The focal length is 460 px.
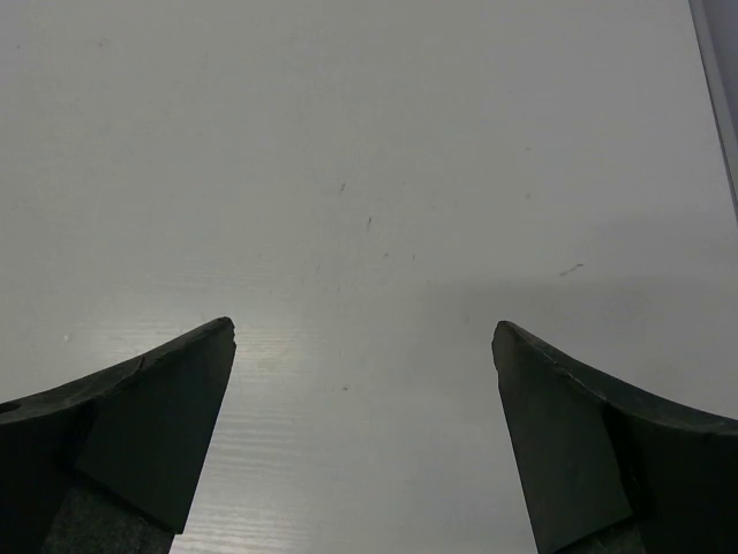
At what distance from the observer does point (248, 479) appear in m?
0.295

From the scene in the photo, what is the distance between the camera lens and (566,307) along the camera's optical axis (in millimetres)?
311

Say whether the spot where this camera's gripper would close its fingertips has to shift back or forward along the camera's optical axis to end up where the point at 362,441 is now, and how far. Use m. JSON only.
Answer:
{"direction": "forward", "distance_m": 0.147}

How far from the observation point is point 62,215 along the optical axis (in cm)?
36.2

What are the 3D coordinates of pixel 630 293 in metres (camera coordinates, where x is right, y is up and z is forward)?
(0.174, -0.013, 0.311)

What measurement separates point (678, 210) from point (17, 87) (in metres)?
0.561

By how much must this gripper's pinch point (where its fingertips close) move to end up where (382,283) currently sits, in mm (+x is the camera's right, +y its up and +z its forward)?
(8, 12, 177)

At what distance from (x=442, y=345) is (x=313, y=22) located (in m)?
0.304

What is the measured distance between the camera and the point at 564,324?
12.14 inches

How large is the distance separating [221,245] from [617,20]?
37.4cm

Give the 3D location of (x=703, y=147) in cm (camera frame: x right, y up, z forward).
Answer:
(24.5, 9.6, 33.7)

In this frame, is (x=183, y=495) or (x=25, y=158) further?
(x=25, y=158)

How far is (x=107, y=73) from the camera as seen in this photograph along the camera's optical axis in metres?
0.401

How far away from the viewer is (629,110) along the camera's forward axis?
0.351 meters

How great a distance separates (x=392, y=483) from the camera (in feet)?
0.945

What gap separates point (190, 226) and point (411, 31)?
248 millimetres

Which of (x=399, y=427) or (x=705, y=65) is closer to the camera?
(x=399, y=427)

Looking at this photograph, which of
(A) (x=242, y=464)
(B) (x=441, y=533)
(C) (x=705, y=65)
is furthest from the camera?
(C) (x=705, y=65)

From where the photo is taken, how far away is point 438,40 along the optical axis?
0.384 metres

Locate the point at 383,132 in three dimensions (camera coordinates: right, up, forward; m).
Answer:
(0.004, 0.114, 0.362)

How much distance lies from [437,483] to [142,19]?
0.469m

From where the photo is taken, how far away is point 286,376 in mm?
312

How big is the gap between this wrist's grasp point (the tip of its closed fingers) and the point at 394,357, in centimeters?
16.7

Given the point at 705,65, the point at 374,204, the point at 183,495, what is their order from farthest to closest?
the point at 705,65 → the point at 374,204 → the point at 183,495

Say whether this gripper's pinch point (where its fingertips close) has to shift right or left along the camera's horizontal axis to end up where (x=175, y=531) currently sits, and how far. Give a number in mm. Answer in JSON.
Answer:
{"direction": "left", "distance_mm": 44}

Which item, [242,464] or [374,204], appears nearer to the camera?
[242,464]

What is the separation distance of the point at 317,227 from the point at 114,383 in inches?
10.16
